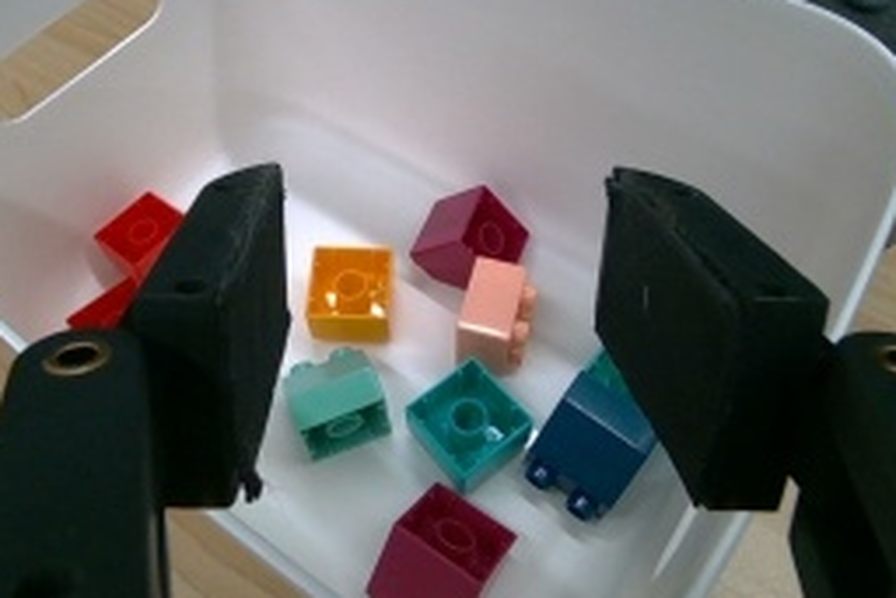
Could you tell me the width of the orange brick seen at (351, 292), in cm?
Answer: Just about 3.2 centimetres.
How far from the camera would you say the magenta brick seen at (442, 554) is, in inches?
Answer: About 9.3 inches.
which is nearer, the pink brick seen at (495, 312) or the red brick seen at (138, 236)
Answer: The pink brick is closer to the camera.
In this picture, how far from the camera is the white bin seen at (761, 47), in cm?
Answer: Roughly 20.6 centimetres from the viewpoint.
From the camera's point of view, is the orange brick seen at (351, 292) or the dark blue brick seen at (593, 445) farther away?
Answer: the orange brick
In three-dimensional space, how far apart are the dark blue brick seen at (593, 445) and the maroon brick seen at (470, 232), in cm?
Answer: Close to 9.4 centimetres.
